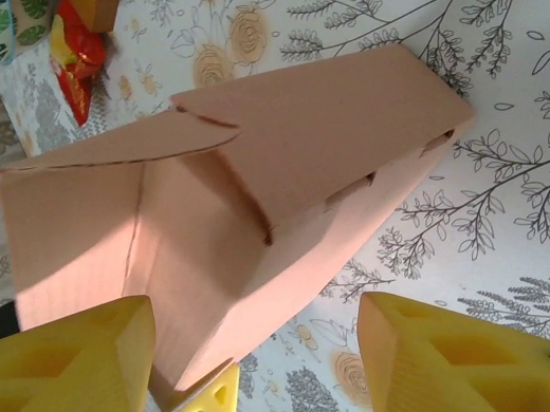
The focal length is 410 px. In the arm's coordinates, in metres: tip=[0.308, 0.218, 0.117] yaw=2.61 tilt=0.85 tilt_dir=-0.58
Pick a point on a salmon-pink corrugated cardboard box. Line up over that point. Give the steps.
Salmon-pink corrugated cardboard box: pixel (221, 206)
Where the gripper would land: (459, 177)
Gap right in the picture ~ -0.012 m
Gap up in the picture ~ 0.023 m (measured parallel to the ground, though from here the point appears below the landing spot)
Picture right, in the arm's axes = (cos(yaw), sin(yaw)) = (cos(2.61), sin(2.61)) = (-0.862, 0.507)
Picture up, in the arm's axes = (-sin(yaw), cos(yaw)) = (-0.507, -0.862)
Move = gap right * picture right + gap up * picture up = -0.012 * (-0.862, 0.507) + 0.023 * (-0.507, -0.862) = (-0.001, -0.026) m
Goal = tip + move = (0.308, 0.218) + (-0.001, -0.026) = (0.307, 0.192) m
Length of the move = sqrt((-0.001)**2 + (-0.026)**2) = 0.026 m
Lined up already (within 0.02 m)? 0.026 >= 0.02, so no
